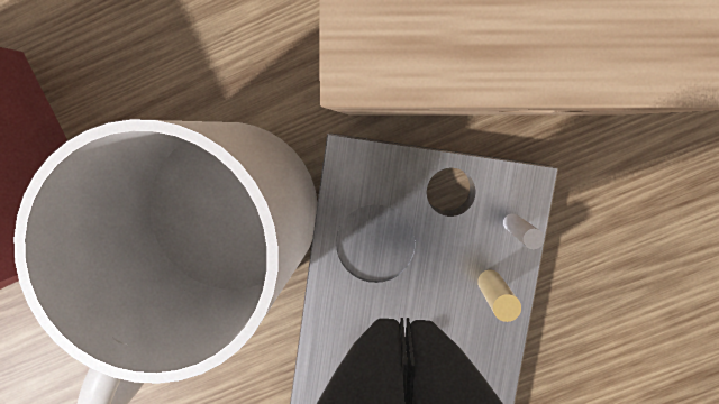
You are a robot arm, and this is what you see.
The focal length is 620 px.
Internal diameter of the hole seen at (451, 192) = 19 mm
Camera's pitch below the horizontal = 83°
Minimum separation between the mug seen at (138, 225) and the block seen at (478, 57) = 27 mm
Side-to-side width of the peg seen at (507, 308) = 9 mm
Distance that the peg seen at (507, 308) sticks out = 36 mm
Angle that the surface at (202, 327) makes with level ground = 90°
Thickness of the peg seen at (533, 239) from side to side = 7 mm
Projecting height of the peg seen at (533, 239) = 36 mm
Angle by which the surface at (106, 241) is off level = 90°
